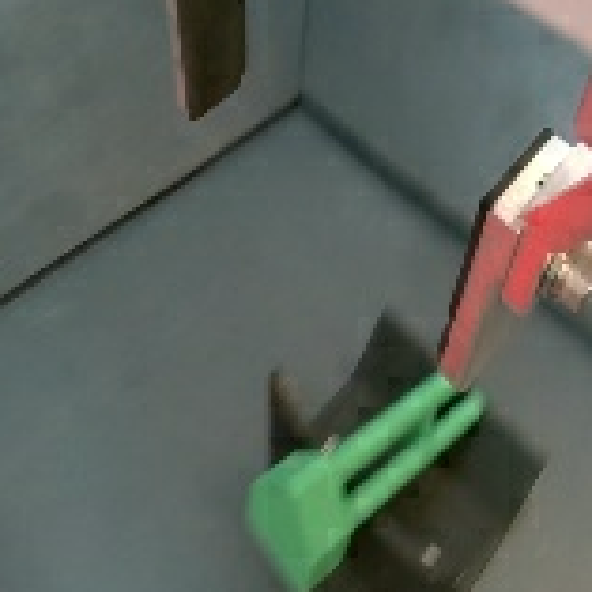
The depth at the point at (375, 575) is 12.0 in.
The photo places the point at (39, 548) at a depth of 13.1 in.
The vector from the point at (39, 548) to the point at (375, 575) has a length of 7.5 in.
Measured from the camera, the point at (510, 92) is 18.4 in away.
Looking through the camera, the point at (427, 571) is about 10.5 in away.
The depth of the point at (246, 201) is 19.6 in.
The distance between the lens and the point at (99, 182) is 18.1 in.
